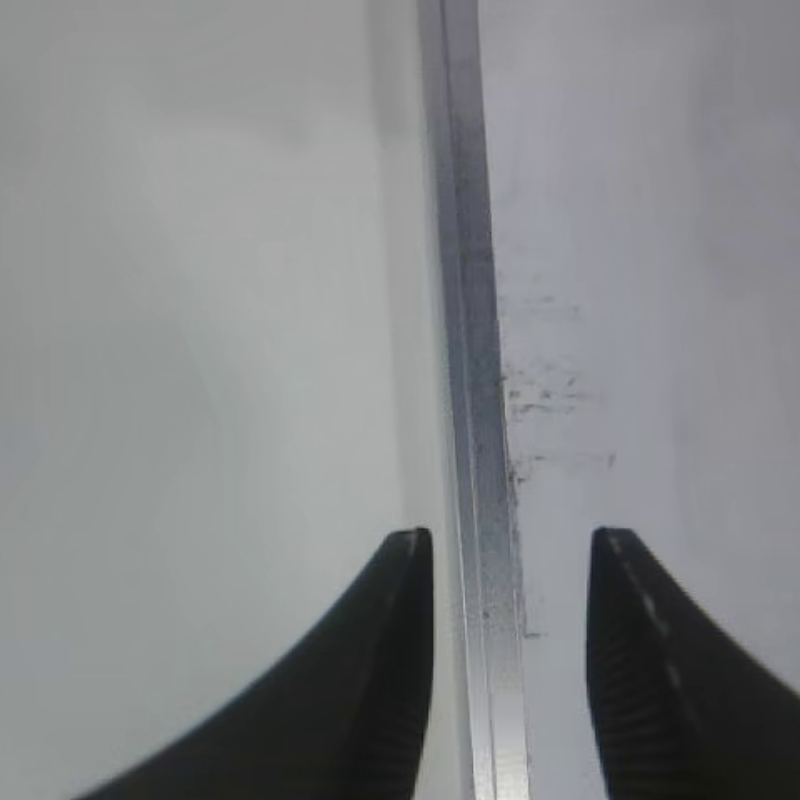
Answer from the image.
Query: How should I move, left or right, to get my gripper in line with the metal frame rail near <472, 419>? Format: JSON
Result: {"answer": "left"}
